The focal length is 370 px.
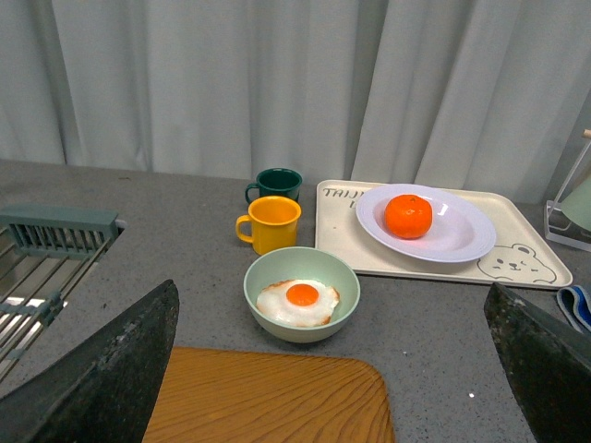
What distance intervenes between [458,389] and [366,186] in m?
0.437

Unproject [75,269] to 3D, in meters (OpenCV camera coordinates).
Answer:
(-0.354, 0.068, 0.590)

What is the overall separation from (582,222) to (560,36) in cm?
29.3

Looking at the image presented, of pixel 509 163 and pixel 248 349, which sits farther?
pixel 509 163

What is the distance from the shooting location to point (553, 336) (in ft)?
0.250

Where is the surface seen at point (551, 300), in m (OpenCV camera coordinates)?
(0.357, 0.102, 0.508)

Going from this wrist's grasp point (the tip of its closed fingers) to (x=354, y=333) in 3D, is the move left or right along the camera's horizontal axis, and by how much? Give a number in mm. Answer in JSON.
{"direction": "right", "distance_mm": 60}

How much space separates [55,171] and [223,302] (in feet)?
1.770

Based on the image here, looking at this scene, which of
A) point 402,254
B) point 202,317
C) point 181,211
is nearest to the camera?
point 202,317

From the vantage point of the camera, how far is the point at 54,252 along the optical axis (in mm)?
626

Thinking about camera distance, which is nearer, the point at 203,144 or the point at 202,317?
the point at 202,317

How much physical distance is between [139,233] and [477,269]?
1.732ft

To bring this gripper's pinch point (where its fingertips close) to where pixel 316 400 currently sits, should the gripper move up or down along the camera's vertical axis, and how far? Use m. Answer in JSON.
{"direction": "down", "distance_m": 0.147}

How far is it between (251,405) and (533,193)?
681 mm

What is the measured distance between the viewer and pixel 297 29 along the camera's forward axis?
0.597 m

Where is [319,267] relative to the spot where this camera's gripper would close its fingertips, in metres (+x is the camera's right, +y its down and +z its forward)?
(0.022, 0.034, 0.378)

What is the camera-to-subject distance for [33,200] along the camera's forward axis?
66.3cm

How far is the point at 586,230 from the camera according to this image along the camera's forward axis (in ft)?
2.088

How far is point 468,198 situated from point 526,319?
28.26 inches

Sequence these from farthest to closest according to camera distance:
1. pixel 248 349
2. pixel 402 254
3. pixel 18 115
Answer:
1. pixel 18 115
2. pixel 402 254
3. pixel 248 349

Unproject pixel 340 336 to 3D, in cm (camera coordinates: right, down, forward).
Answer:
(5.3, 12.9, 43.3)

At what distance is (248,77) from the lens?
64.9 cm

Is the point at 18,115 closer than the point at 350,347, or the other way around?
the point at 350,347

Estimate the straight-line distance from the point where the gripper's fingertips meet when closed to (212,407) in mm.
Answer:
293

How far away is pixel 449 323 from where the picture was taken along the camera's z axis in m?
0.459

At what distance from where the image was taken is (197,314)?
1.471 feet

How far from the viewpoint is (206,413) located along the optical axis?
13.18 inches
